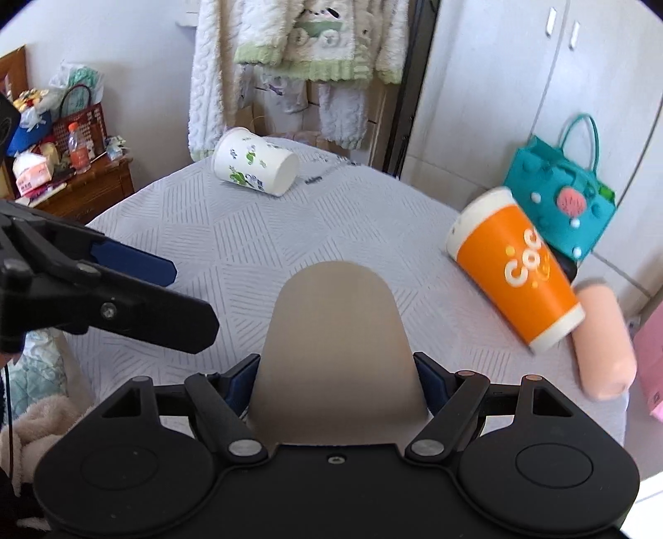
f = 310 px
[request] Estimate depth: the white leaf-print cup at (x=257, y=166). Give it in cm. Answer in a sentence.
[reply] The camera is 29.7 centimeters from the white leaf-print cup at (x=257, y=166).
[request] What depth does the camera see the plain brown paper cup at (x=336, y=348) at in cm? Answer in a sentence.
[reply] It's roughly 10.0 centimeters from the lens.
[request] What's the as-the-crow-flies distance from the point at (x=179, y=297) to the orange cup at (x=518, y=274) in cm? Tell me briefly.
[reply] approx 23.5 centimeters
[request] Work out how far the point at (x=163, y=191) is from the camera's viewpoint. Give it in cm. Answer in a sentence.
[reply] I'd estimate 31.4 centimeters.
